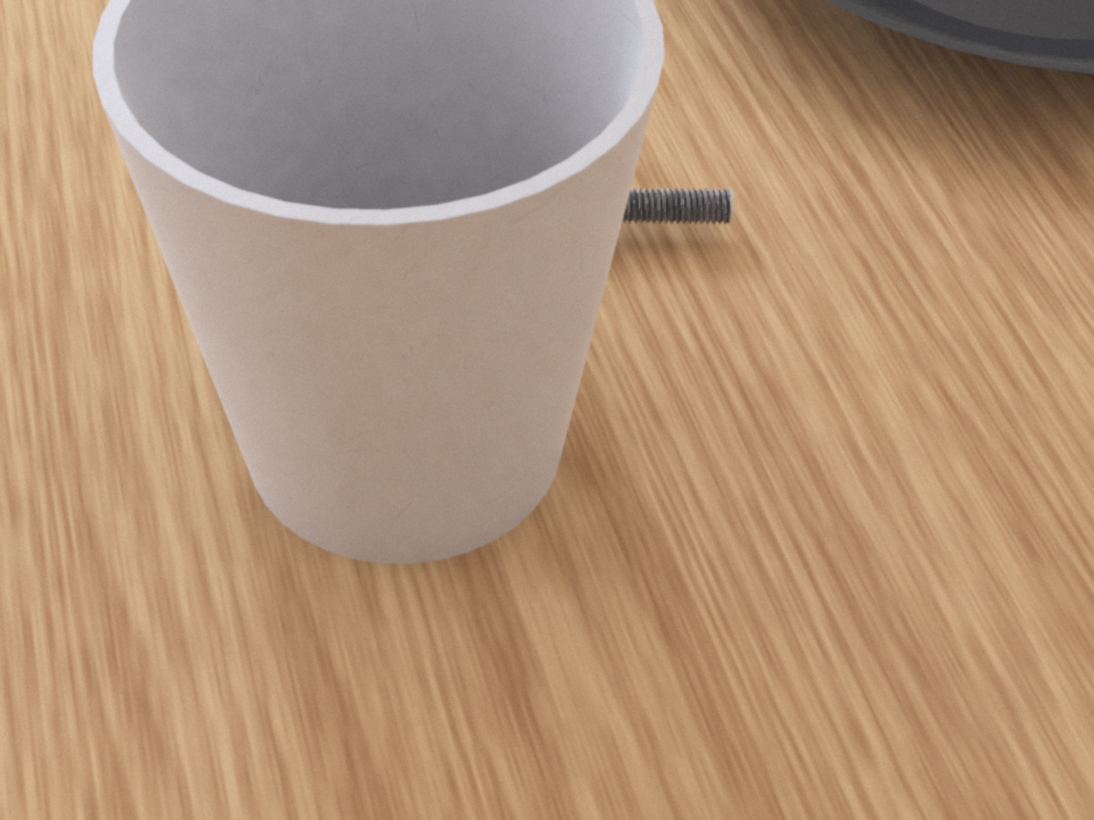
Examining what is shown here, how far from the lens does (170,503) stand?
318 millimetres

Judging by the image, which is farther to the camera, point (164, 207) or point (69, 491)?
point (69, 491)

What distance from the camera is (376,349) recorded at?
0.255m

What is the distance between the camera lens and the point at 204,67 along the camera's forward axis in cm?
28.7

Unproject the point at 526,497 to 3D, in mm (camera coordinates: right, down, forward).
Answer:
(-4, 16, 311)

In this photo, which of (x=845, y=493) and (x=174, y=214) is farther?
(x=845, y=493)

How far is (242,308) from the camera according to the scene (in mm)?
255

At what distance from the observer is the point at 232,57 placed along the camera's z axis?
0.958 ft

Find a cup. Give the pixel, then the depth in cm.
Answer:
(395,316), 24.8 cm

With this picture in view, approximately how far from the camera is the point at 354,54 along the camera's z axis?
0.305m

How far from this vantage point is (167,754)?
28.2cm

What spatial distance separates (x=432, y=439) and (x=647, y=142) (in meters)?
0.138

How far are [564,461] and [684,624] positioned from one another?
4.3cm

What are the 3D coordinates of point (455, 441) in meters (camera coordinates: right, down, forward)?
(-0.015, 0.005, 0.279)

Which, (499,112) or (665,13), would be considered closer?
(499,112)

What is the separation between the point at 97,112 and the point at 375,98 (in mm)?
110

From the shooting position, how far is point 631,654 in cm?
29.7

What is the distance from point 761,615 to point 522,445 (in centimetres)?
5.3
